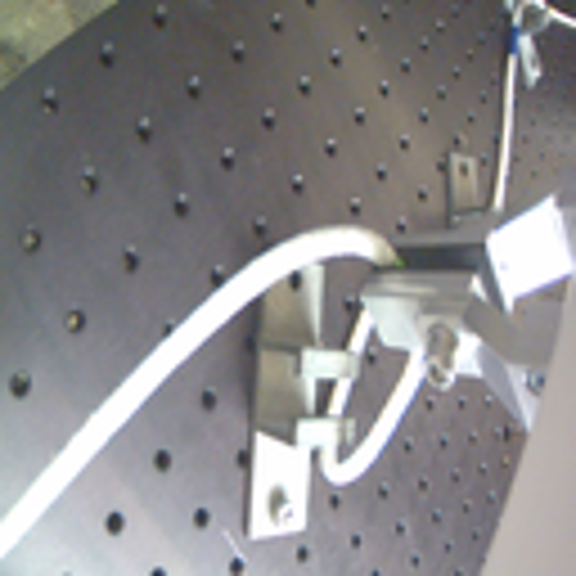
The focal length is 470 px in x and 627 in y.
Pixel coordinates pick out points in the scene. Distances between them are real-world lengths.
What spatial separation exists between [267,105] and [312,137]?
0.083ft

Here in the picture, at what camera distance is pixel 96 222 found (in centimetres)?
15.0

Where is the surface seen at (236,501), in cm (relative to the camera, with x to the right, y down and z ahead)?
(-1.9, 6.5, 18.2)

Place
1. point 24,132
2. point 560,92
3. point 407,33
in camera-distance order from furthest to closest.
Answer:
point 560,92 > point 407,33 > point 24,132

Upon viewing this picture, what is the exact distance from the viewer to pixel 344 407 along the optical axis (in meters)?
0.22

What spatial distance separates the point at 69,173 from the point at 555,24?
47.8cm

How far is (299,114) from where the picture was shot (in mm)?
203

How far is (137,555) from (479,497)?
235 millimetres

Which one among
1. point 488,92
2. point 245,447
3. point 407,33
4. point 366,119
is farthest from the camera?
point 488,92

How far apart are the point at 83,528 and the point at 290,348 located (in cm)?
8.9

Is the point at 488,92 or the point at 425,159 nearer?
the point at 425,159

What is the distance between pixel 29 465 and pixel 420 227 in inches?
8.25

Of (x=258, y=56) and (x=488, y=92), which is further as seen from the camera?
(x=488, y=92)

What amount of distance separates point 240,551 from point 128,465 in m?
0.06

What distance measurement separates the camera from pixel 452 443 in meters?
0.27

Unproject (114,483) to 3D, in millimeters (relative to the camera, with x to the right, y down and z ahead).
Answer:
(-59, 51, 152)

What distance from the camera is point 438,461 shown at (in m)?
0.26

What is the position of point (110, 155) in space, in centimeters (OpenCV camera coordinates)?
(-6.0, -3.4, 15.3)

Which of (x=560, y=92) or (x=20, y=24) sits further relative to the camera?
(x=560, y=92)

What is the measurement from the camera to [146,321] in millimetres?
161

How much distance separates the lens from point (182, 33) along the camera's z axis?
0.17m

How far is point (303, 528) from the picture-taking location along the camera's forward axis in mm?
202

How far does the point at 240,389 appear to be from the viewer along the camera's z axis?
18.4cm
